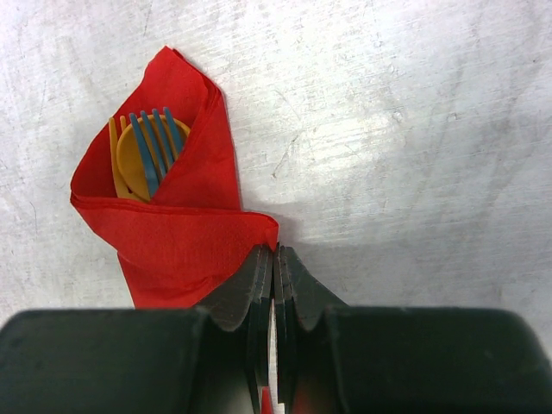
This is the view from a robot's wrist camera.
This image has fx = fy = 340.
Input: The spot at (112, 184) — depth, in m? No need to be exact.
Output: 0.16 m.
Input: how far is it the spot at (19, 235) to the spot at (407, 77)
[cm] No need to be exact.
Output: approx 25 cm
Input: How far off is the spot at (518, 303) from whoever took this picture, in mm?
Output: Looks like 126 mm.
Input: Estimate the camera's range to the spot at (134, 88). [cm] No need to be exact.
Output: I'd estimate 18 cm.
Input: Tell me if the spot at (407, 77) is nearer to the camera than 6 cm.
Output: No
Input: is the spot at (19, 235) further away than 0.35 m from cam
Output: No
